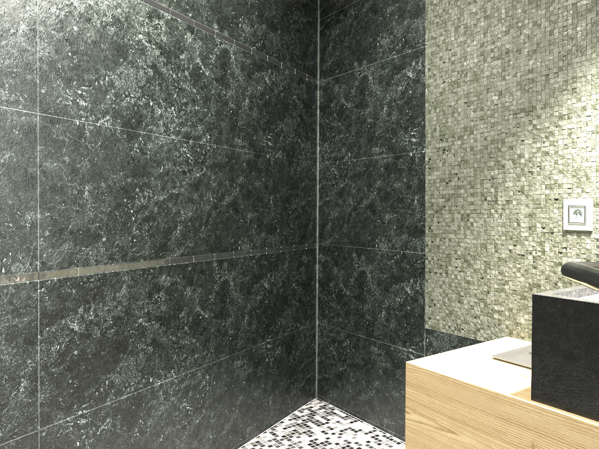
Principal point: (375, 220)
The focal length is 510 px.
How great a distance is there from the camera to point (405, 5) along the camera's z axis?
2.86m

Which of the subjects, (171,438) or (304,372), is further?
(304,372)

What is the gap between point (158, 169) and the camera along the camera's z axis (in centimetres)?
225

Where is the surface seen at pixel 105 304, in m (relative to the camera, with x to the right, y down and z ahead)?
(-1.07, 0.33, 2.01)

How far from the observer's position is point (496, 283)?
2392 millimetres

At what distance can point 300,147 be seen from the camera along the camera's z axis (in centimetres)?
333

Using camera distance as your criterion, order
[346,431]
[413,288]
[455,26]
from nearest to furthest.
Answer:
[455,26] < [413,288] < [346,431]

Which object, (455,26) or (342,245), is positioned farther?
(342,245)

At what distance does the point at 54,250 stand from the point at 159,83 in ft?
2.80

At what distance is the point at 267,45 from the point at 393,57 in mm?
741

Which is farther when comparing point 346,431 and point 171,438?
point 346,431

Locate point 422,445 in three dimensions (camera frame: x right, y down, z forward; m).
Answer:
(0.17, 0.82, 1.87)

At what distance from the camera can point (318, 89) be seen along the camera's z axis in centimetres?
353

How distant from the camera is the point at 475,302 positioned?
2486 mm

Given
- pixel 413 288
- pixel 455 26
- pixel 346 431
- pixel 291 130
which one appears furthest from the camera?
pixel 291 130

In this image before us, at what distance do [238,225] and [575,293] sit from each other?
179 centimetres

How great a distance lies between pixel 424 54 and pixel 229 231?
1.40 metres

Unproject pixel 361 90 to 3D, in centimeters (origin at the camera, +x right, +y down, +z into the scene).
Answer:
(-9, -80, 316)

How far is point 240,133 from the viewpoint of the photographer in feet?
9.07

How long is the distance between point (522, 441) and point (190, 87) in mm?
2047

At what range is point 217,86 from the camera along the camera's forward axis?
8.51ft

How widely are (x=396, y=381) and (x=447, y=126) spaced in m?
1.46

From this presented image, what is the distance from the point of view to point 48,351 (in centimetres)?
181
